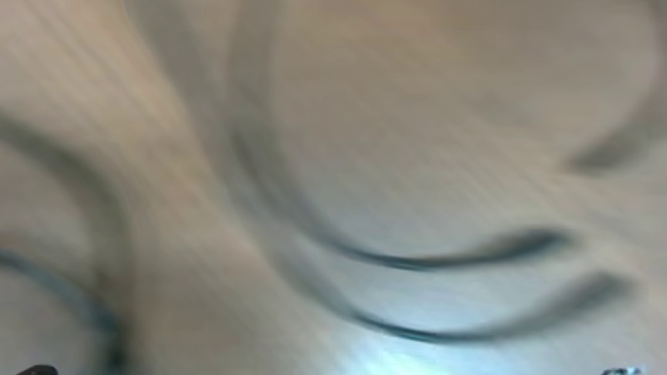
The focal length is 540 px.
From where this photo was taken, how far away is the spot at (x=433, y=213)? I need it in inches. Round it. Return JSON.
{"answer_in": 10}
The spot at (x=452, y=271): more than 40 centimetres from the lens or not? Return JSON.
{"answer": false}
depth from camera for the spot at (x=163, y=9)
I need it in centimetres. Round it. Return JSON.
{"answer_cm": 25}
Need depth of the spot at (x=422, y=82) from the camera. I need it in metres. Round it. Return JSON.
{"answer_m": 0.26}
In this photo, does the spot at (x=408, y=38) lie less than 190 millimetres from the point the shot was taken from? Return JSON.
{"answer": false}
